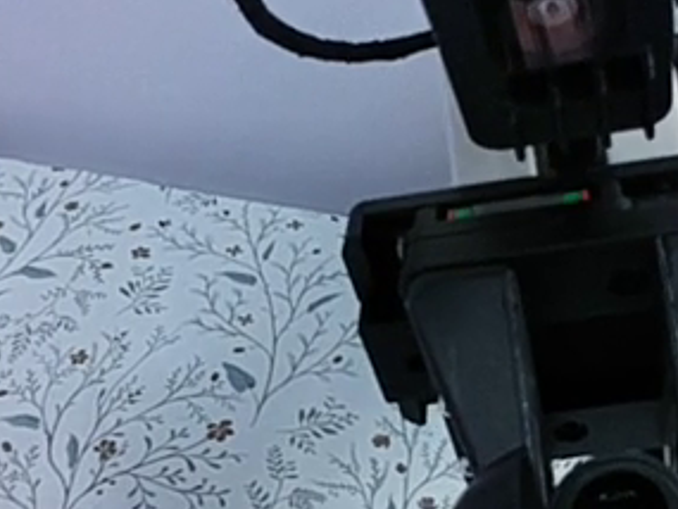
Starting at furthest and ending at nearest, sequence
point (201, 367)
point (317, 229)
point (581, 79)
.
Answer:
point (317, 229)
point (201, 367)
point (581, 79)

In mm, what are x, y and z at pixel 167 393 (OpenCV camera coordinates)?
(-118, 95, 543)

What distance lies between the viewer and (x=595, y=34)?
0.111 m

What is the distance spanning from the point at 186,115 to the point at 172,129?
0.024m

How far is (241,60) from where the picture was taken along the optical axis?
2.365 ft

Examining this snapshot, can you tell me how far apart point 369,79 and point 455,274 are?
1.863ft

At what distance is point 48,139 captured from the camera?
0.836 metres

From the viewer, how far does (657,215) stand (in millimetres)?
149

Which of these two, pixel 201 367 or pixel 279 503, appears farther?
pixel 201 367

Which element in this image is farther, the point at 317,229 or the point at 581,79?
the point at 317,229

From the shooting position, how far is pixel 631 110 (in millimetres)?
131

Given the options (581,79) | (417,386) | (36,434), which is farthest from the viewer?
(36,434)

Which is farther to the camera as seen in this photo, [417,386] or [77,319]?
[77,319]

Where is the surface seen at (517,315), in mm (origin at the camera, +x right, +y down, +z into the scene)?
(31, 11, 141)

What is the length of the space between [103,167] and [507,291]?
75.2 cm

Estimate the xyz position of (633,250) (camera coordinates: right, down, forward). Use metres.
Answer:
(0.056, 0.000, 0.148)

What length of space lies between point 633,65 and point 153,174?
0.744 meters

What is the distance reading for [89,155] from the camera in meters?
0.832

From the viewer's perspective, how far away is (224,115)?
2.491ft

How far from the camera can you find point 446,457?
0.503 m

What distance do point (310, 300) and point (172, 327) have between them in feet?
0.353

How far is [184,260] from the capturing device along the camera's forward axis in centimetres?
66.4

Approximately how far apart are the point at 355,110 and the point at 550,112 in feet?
1.966
